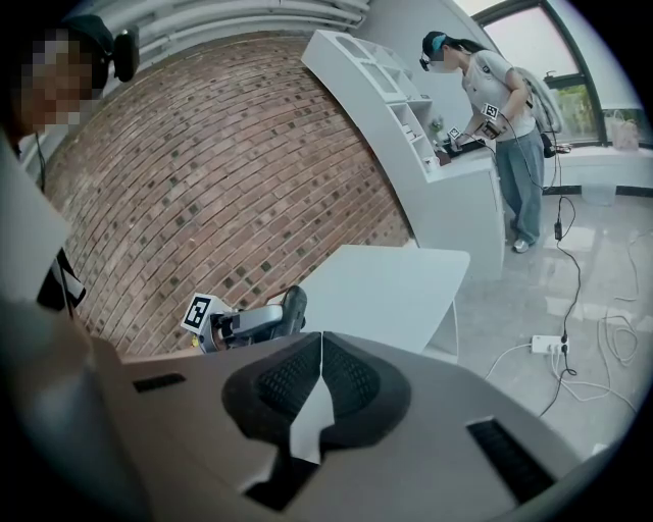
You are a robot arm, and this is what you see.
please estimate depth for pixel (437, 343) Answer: 56 centimetres or so.
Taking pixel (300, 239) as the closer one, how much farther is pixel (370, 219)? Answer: Something like 20 centimetres.
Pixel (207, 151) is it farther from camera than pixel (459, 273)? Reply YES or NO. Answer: YES
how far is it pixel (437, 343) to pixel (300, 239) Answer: Around 83 centimetres.
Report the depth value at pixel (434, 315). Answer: I'd estimate 25 centimetres.
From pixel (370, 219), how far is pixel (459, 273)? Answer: Looks like 76 centimetres.
